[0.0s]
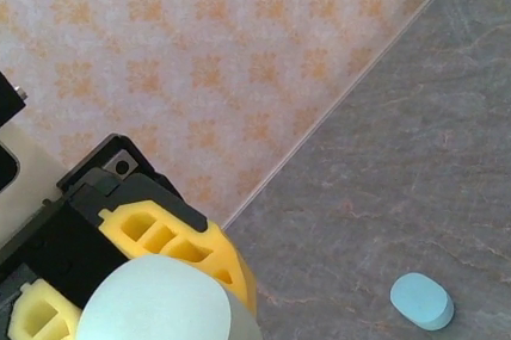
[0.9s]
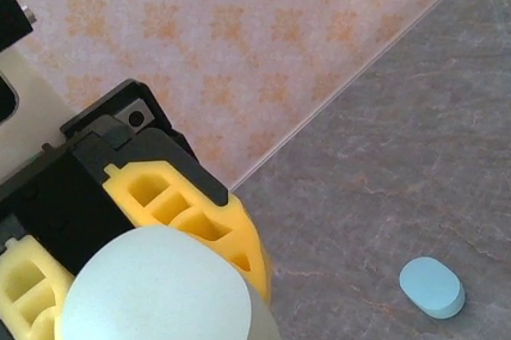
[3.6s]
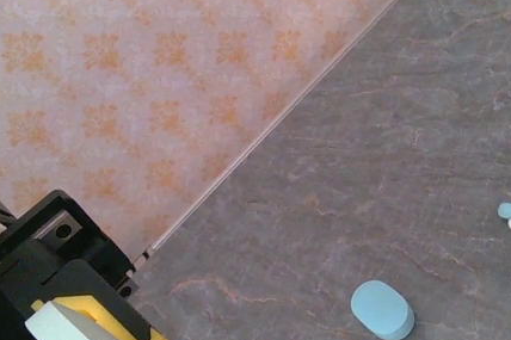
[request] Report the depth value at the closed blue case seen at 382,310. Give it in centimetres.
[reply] ~40.3 cm
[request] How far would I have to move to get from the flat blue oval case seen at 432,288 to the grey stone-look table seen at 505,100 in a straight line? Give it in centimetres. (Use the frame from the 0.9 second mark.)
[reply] ~24.7 cm
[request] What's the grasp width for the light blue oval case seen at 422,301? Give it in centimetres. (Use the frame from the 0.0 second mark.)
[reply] ~4.2 cm
